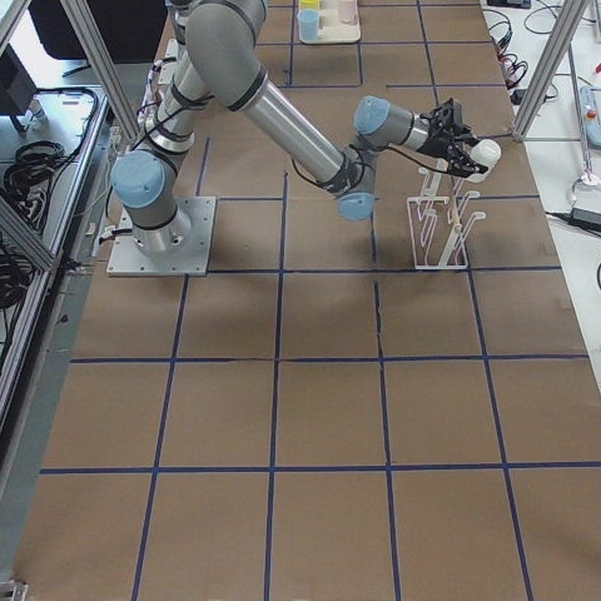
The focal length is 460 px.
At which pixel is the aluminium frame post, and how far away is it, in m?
(567, 25), 1.098 m
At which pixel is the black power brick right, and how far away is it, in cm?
(592, 219), 132.8 cm
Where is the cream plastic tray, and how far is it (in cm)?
(334, 29), 169.6 cm
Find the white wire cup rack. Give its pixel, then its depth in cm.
(437, 243), 120.7 cm
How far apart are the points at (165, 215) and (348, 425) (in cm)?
64.7
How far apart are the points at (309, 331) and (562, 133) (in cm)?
111.1
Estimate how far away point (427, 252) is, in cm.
118.1
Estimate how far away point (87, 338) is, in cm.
108.8
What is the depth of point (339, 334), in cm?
109.5
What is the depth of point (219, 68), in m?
0.754
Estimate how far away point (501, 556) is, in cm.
86.6
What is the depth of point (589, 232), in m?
1.323
